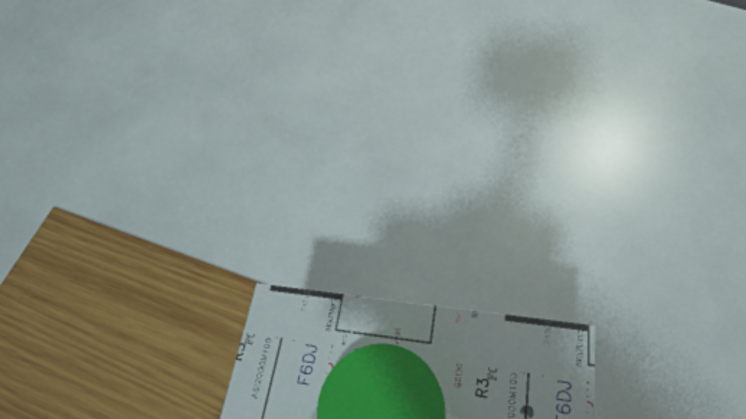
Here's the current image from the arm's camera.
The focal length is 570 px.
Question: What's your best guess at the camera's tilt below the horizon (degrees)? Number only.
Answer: 64

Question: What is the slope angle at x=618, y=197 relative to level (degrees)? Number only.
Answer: 0

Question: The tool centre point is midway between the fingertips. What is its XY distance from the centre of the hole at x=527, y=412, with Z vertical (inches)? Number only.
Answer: 2

